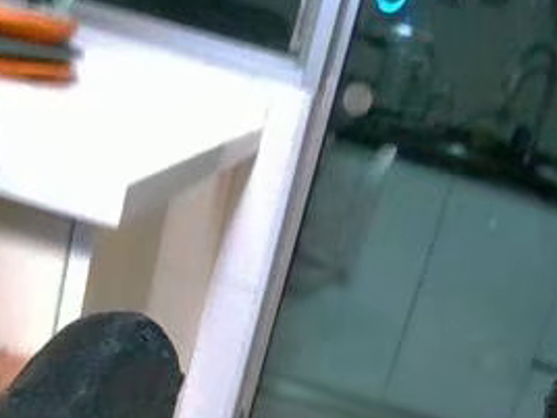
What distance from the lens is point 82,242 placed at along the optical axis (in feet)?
2.060

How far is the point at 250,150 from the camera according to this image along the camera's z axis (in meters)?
1.008

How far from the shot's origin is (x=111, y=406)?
0.078 meters

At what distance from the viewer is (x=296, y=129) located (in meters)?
1.041

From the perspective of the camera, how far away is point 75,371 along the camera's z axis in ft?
0.256

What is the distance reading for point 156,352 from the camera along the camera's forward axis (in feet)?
0.310

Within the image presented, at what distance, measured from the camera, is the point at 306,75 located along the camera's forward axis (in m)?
1.040

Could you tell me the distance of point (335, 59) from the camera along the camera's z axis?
3.511 ft
